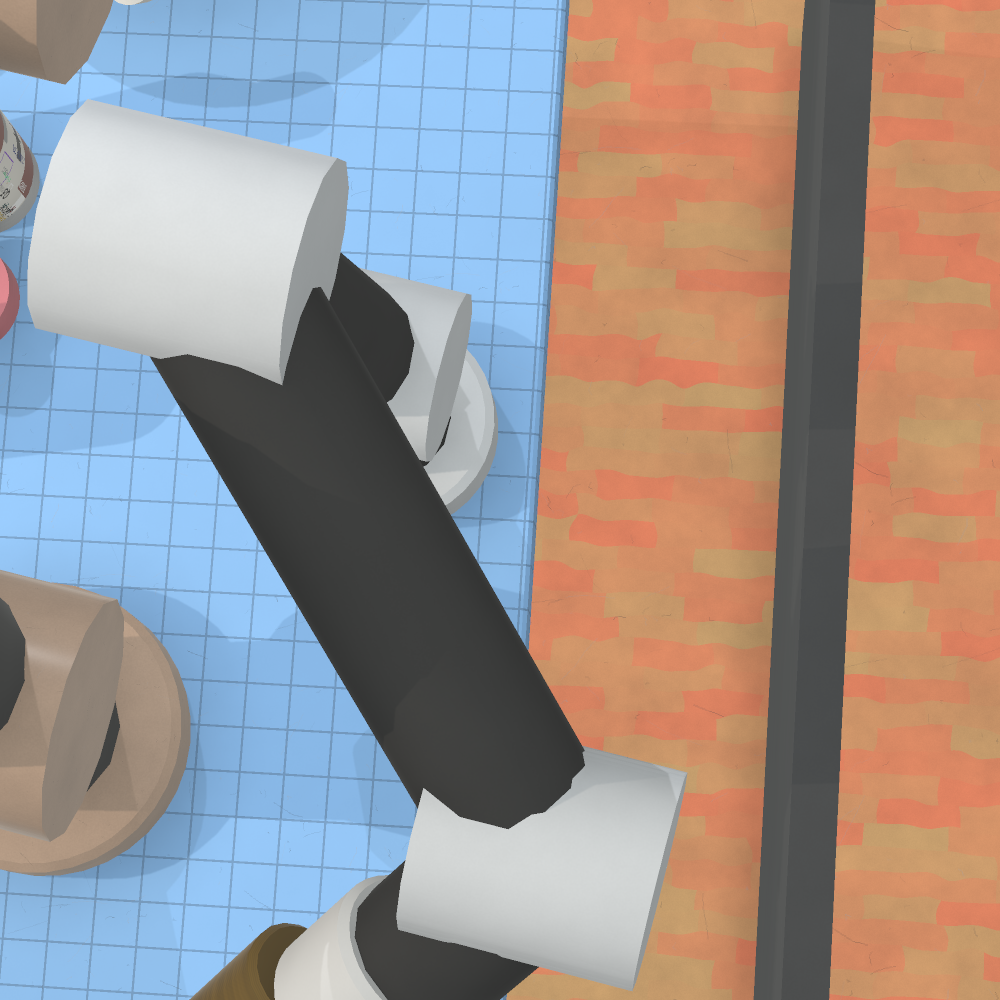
Is the camera more than 70 inches away from pixel [358, 474]? Return a boolean.
Answer:
False
I'd like to know the distance between pixel [999, 443] and pixel [959, 762].
Answer:
9.7 inches.
how far pixel [235, 255] from pixel [386, 719]
Answer:
6.5 inches.
is pixel [959, 762] closer than 38 inches to the camera
Return a boolean.
Answer:
False
For this image, determine the depth of pixel [888, 6].
Answer:
98.2 inches.
Give the depth of pixel [999, 443] relative to the camera.
Answer:
95.6 inches.
